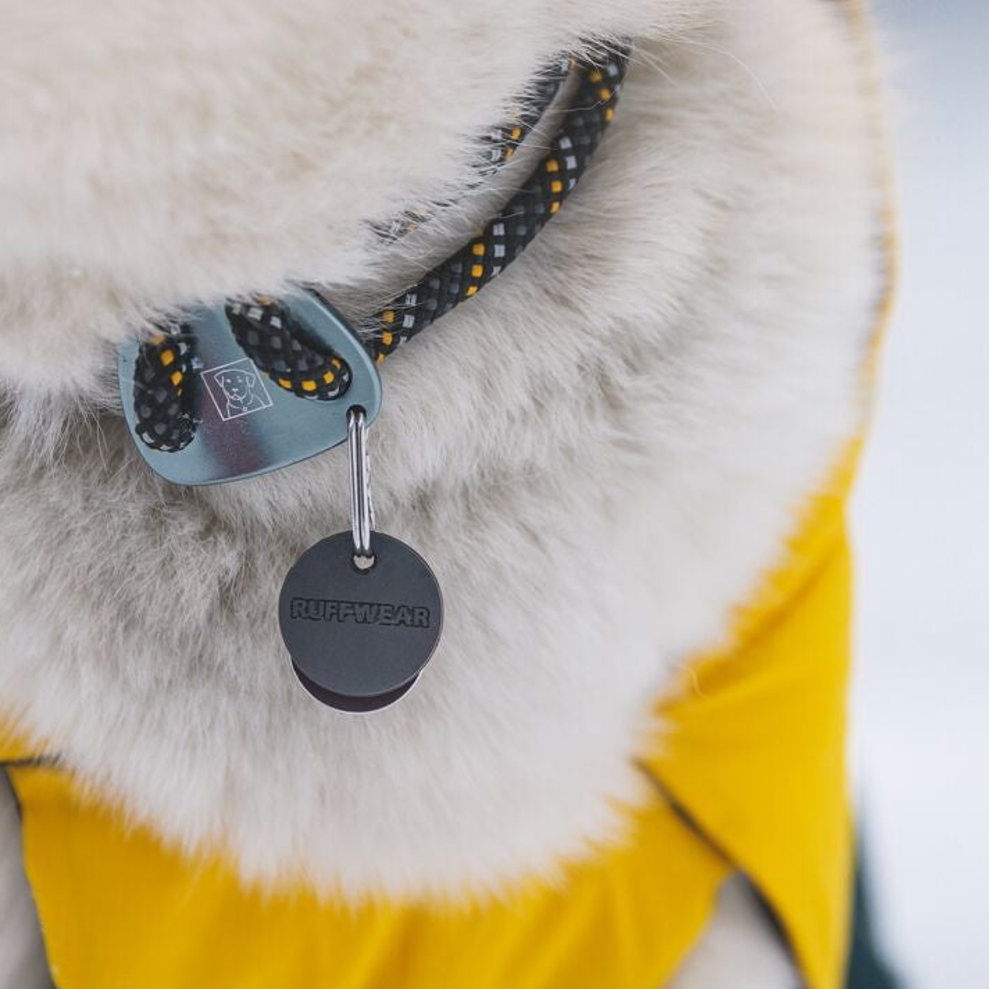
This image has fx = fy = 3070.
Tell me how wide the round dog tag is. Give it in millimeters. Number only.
29

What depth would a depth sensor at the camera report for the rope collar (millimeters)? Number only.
556

